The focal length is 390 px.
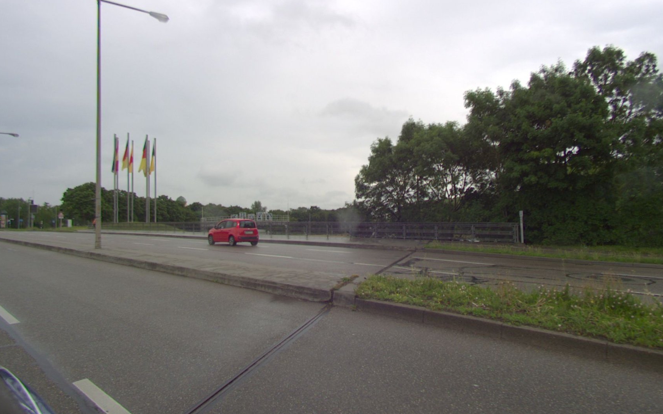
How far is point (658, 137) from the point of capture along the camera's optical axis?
1780 cm

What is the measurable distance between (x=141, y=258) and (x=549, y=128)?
1711cm

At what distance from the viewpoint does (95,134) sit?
15918 millimetres

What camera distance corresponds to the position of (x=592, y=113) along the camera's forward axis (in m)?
16.2

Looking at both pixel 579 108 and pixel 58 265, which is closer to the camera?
pixel 58 265

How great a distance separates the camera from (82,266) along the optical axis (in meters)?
12.4

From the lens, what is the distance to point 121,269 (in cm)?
1150

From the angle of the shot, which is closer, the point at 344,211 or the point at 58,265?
the point at 58,265

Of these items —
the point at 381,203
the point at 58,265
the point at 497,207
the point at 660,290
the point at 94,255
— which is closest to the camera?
the point at 660,290

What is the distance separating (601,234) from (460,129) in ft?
28.0

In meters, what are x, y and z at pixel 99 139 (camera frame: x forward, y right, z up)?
(16.09, -9.45, 2.67)

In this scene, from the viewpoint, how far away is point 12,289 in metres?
8.46

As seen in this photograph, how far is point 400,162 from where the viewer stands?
23.2m

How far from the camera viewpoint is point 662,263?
13137 mm

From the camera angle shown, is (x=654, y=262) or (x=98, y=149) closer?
(x=654, y=262)

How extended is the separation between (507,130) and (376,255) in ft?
32.5

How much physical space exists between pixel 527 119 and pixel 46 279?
1932 cm

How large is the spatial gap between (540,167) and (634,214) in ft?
15.6

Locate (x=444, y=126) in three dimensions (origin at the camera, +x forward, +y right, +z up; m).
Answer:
(23.48, 6.91, 4.75)

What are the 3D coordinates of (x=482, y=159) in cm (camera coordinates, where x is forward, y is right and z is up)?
(2354, 925, 285)

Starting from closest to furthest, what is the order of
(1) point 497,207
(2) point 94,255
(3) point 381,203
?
(2) point 94,255
(1) point 497,207
(3) point 381,203

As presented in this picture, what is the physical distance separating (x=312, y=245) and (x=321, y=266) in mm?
12062

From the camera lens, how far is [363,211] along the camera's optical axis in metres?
28.6
